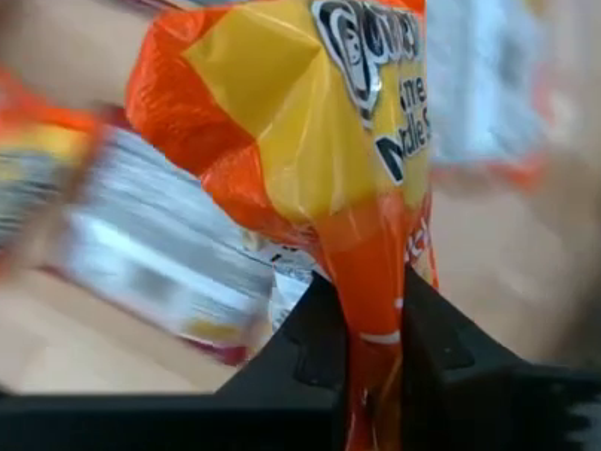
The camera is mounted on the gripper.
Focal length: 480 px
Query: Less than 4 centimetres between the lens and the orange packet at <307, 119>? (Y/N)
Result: N
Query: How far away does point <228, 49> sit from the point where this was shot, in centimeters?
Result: 7.0 centimetres
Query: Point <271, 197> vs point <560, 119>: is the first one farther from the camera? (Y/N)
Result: N
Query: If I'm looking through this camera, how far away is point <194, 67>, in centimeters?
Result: 7.1 centimetres
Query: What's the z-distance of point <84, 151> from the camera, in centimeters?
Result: 28.0 centimetres
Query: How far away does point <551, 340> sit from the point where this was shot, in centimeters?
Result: 31.3 centimetres
